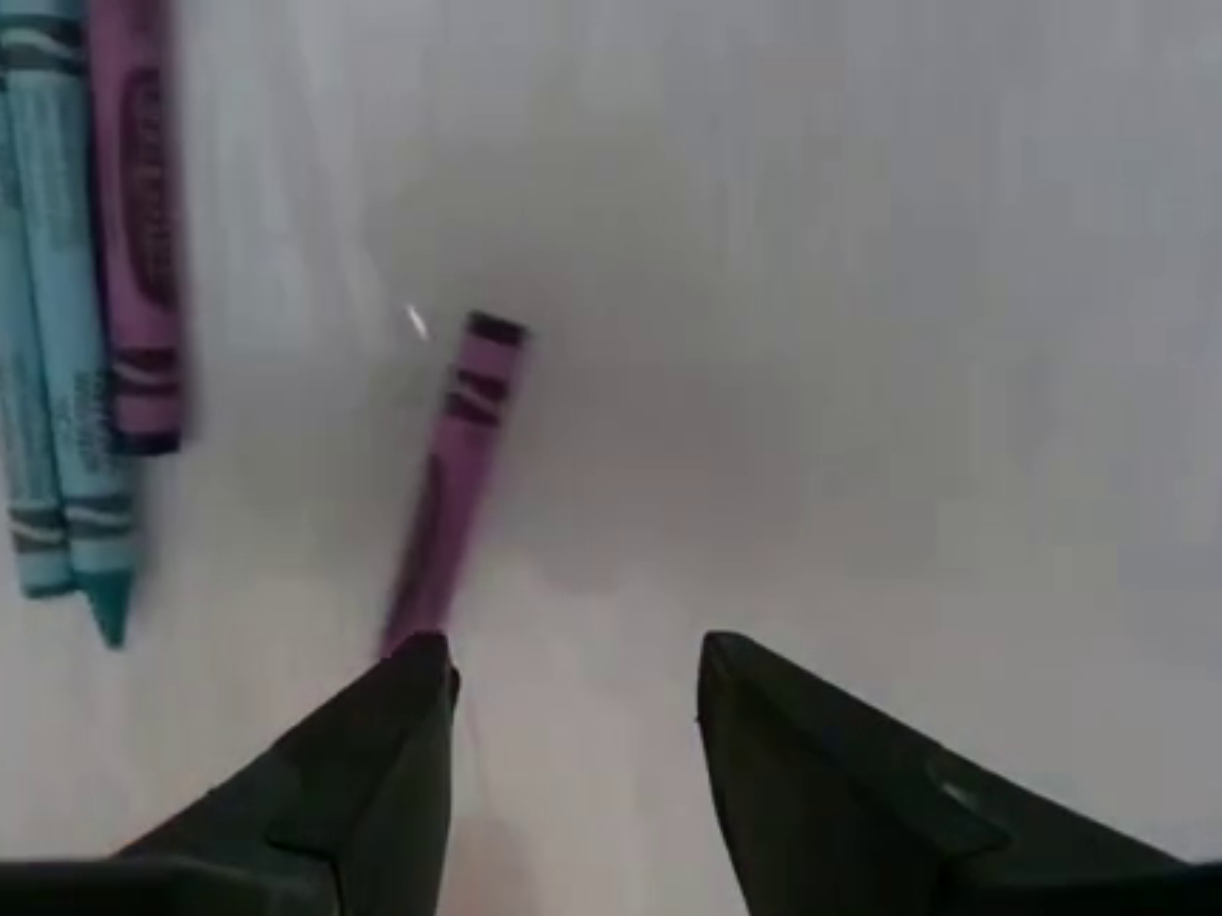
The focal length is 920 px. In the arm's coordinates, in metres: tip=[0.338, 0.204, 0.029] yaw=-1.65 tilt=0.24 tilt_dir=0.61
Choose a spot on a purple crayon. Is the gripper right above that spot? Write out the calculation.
Purple crayon: at (446, 486)
Where the gripper would land: (587, 620)
Offset right in the image ≈ -0.020 m
Offset up in the image ≈ 0.021 m
Image right, in the arm's axes = (cos(yaw), sin(yaw)) = (cos(-1.65), sin(-1.65)) = (-0.079, -0.997)
Image up, in the arm's axes = (-sin(yaw), cos(yaw)) = (0.997, -0.079)
Move = offset right × image right + offset up × image up = -0.020 × (-0.079, -0.997) + 0.021 × (0.997, -0.079) = (0.023, 0.018) m
Goal = tip + move = (0.338, 0.204) + (0.023, 0.018) = (0.361, 0.222) m
Length of the move = √(0.023² + 0.018²) = 0.029 m
Lined up (within 0.02 m)? 0.029 ≥ 0.02, so no
